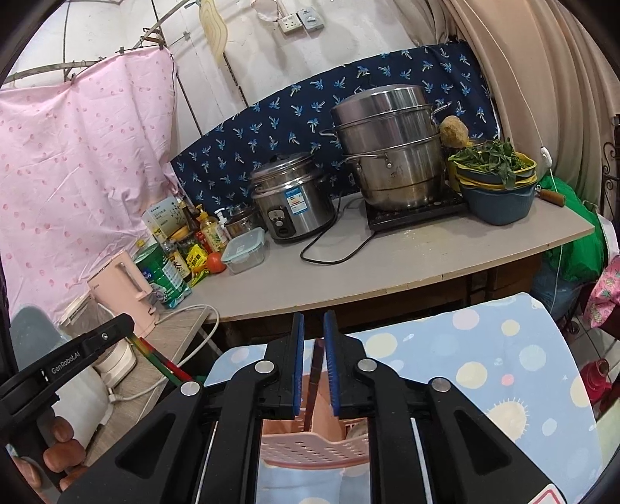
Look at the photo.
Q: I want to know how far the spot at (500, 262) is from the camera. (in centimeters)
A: 37.2 centimeters.
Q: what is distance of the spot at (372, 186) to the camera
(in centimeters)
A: 59.3 centimeters.
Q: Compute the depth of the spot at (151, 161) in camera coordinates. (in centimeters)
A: 83.4 centimeters.
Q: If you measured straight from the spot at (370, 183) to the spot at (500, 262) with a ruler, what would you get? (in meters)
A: 0.376 meters.
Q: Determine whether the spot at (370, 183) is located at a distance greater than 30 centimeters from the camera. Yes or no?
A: Yes.
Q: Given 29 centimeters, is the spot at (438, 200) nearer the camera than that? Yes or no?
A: No.
